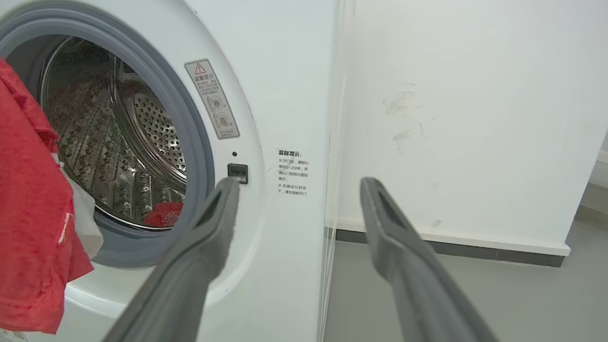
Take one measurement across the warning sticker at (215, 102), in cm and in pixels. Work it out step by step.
True span ≈ 8.2 cm
Endpoints: (196, 61), (231, 137)
Span in pixels = sqrt((231 - 196)^2 + (137 - 61)^2) = 84 px
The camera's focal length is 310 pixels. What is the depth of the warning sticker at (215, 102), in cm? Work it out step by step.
Distance = focal length * true span / span in pixels = 310 * 8.2 / 84 = 30.3 cm
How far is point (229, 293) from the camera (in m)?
0.39
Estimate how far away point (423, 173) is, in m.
0.89
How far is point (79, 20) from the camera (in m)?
0.31
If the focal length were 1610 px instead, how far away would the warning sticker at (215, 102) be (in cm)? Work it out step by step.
Distance = focal length * true span / span in pixels = 1610 * 8.2 / 84 = 157.2 cm
